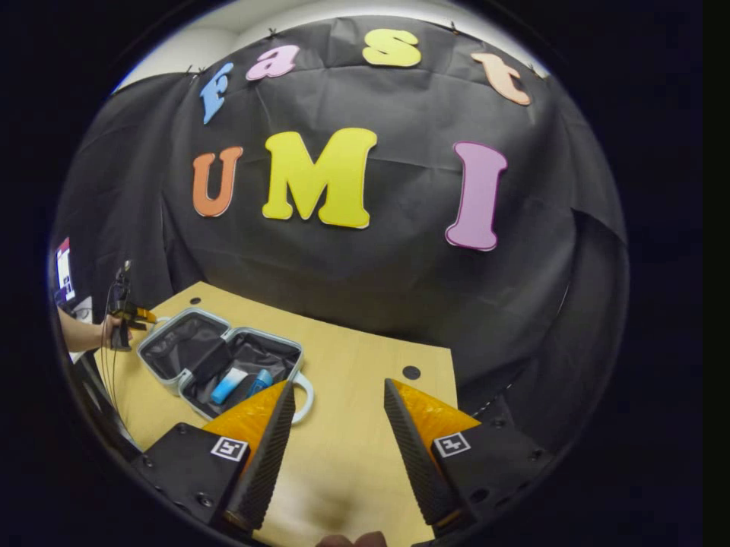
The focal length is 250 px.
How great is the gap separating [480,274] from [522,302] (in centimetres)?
20.2

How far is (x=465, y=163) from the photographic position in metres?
0.640

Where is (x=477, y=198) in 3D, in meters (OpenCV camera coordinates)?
(0.341, -0.258, 0.667)

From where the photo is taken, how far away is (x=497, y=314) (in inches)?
30.52

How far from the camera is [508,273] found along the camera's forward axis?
72.4 cm

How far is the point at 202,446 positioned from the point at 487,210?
80.5 centimetres

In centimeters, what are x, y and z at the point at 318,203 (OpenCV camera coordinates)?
(-14.4, -26.6, 78.6)

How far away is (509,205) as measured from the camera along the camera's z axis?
654mm

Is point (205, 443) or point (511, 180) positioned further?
point (511, 180)

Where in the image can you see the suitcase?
[221, 363]

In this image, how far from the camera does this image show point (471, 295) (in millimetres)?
776

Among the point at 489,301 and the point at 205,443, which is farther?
the point at 489,301

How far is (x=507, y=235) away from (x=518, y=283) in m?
0.186

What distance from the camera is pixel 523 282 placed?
0.719 m

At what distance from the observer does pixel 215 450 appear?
53mm

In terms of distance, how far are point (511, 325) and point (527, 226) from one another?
1.278 ft

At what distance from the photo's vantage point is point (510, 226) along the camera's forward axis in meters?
0.675

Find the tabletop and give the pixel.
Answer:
(368, 425)
